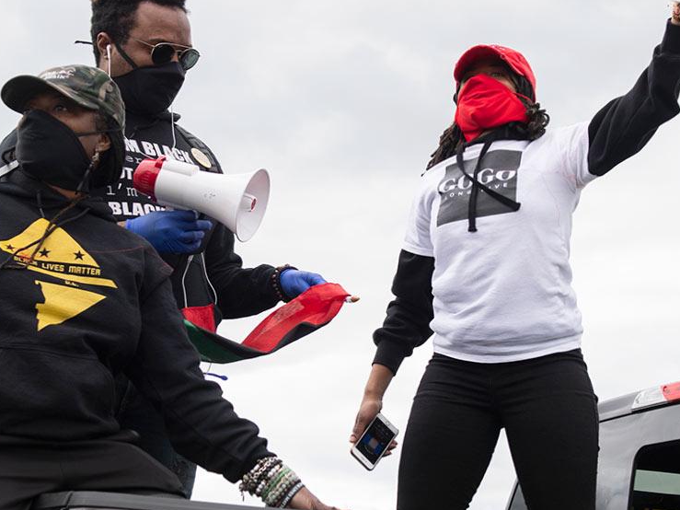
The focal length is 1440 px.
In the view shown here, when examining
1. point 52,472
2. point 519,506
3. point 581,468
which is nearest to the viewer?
point 52,472

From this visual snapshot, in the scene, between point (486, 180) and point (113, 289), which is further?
point (486, 180)

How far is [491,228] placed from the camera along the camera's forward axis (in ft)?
11.8

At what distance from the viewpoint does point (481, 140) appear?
3791mm

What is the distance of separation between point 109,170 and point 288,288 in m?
0.91

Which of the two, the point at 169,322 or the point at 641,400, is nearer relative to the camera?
the point at 169,322

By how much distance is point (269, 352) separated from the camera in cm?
382

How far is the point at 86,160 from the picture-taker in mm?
3000

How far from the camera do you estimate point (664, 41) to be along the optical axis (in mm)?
3427

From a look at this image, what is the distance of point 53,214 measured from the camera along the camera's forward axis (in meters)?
2.91

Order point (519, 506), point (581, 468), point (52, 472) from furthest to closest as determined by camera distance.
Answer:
point (519, 506) → point (581, 468) → point (52, 472)

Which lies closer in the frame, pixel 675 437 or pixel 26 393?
pixel 26 393

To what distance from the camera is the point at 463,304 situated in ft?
11.8

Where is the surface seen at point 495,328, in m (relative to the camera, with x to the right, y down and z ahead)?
(0.38, 0.18, 3.48)

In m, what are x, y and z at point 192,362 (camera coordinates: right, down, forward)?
(-0.30, 0.22, 2.96)

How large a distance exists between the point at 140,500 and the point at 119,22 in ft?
6.75

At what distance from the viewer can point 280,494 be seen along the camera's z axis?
2765 mm

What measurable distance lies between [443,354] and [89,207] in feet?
3.51

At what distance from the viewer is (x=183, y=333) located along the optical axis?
9.83 ft

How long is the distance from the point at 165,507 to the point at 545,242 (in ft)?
5.22

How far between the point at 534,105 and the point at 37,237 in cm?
151

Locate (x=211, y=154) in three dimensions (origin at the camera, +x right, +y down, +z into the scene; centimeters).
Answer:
(-37, -29, 413)

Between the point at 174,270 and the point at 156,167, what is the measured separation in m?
0.27
